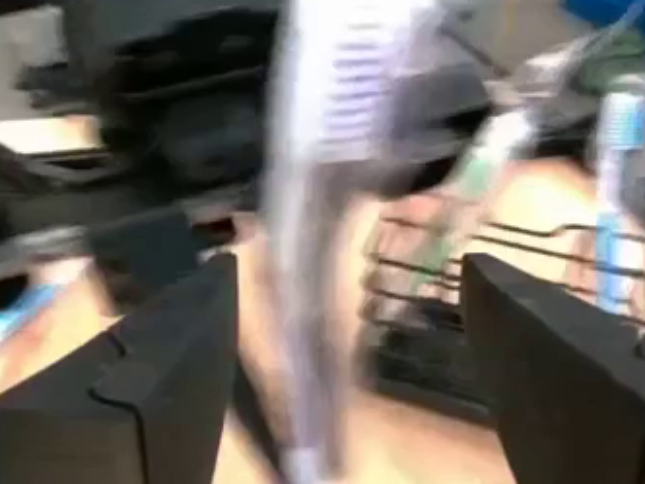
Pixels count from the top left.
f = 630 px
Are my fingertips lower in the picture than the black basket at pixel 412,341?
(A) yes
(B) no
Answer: B
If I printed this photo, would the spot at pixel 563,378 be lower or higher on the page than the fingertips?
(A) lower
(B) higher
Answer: A
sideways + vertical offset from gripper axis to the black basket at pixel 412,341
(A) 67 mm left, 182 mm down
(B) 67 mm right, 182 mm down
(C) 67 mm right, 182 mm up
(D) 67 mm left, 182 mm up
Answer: B
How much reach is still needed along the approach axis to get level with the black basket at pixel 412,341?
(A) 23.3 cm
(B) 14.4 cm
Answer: A
